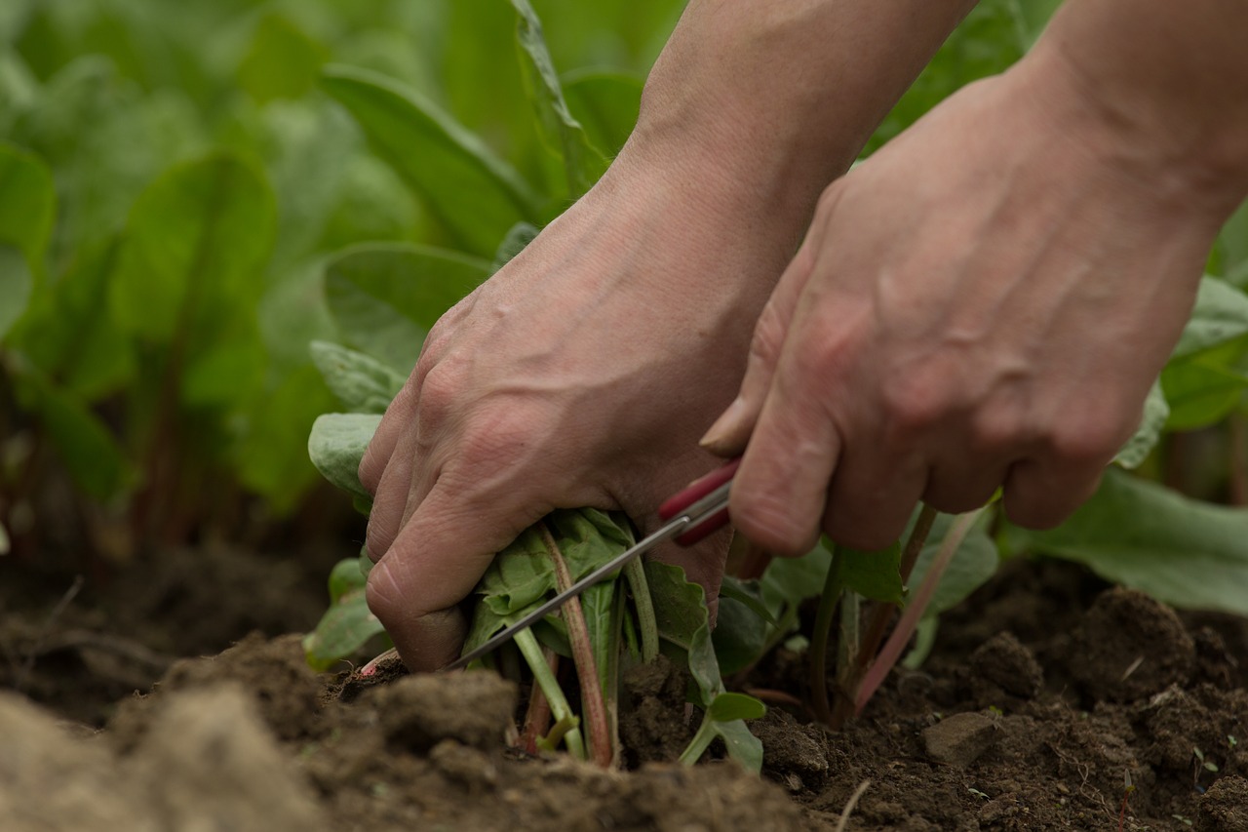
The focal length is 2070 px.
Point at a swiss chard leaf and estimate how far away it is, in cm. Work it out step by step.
Location: (436, 159)
Endpoints: (331, 66), (513, 223)
Size in pixels = √((513 − 331)² + (223 − 66)²) = 240 px
Real size ≈ 9.3 cm
Depth = focal length × real size / size in pixels = 2070 × 9.3 / 240 = 80.2 cm
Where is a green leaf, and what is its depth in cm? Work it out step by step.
Location: (698, 656)
Endpoints: (655, 561), (745, 769)
Size in pixels = √((745 − 655)² + (769 − 561)²) = 227 px
Real size ≈ 5.9 cm
Depth = focal length × real size / size in pixels = 2070 × 5.9 / 227 = 53.8 cm
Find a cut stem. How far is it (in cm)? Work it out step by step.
Location: (583, 659)
Endpoints: (543, 523), (608, 768)
Size in pixels = √((608 − 543)² + (768 − 523)²) = 253 px
Real size ≈ 6.5 cm
Depth = focal length × real size / size in pixels = 2070 × 6.5 / 253 = 53.2 cm
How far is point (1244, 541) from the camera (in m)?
0.774
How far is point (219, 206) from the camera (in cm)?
86.7
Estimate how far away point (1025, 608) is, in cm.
77.7
